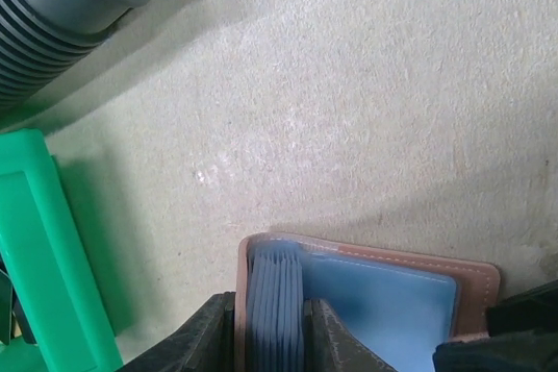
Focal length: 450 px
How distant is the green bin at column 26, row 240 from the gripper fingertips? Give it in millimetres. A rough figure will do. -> 109 millimeters
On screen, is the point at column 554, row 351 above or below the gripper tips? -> below
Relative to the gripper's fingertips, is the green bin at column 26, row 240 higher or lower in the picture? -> higher
